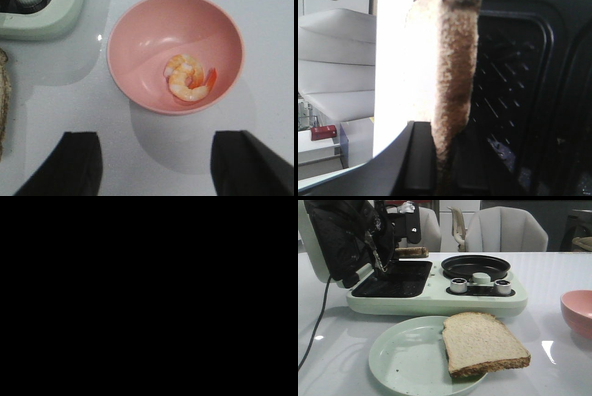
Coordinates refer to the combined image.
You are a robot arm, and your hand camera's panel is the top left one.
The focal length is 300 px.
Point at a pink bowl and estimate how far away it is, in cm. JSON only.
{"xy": [138, 30], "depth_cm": 33.9}
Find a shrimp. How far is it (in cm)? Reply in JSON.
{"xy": [188, 77], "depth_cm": 33.3}
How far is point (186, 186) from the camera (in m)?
0.30
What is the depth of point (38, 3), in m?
0.33
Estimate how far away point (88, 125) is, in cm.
33.2
